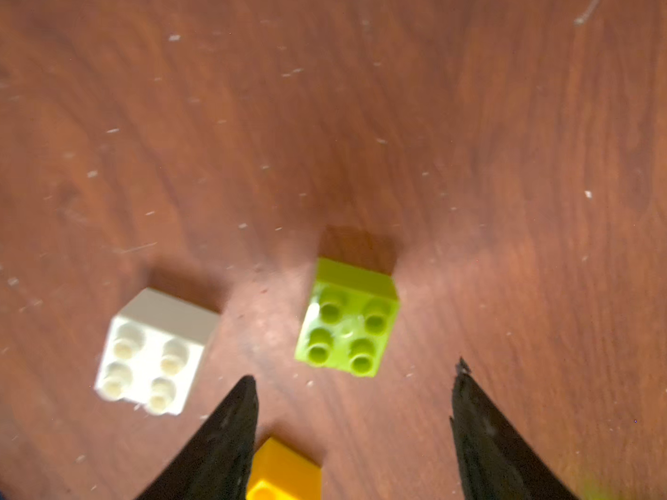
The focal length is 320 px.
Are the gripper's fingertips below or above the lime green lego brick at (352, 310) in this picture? below
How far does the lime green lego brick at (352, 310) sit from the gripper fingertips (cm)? approximately 2.6cm
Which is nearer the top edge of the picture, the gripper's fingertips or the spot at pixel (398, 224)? the spot at pixel (398, 224)
